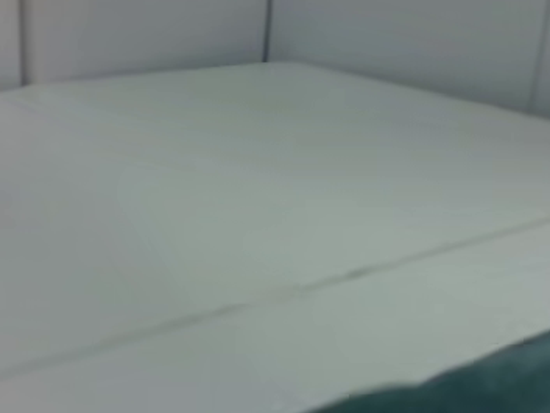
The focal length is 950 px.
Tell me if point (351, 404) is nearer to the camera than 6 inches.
No.

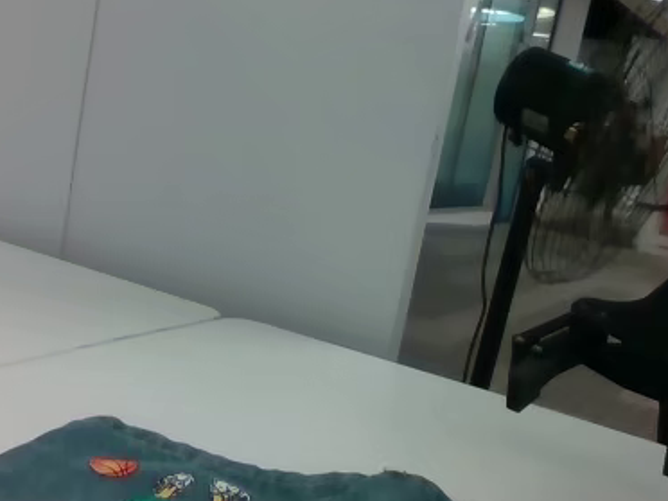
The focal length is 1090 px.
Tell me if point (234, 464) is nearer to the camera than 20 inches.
No.

